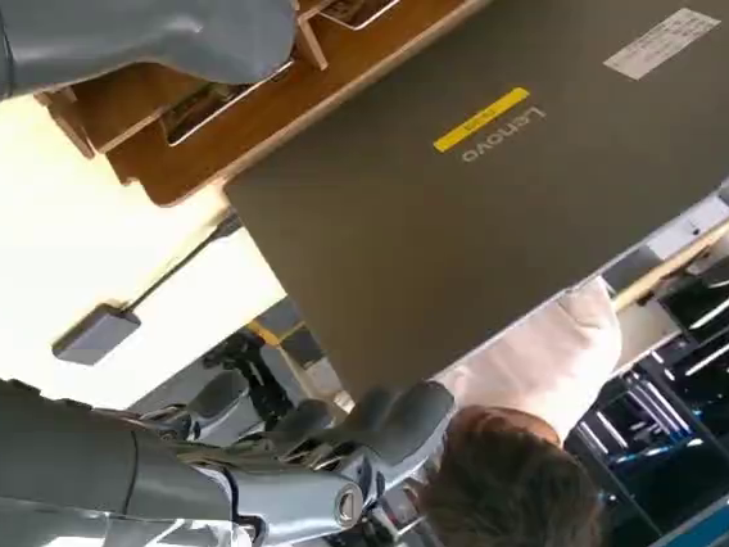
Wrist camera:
Q: For this photo, is the sensor or the tray closer to the camera?
A: tray
Q: What's the end-to-end length of the sensor? (in mm) Roughly is fine.
A: 73
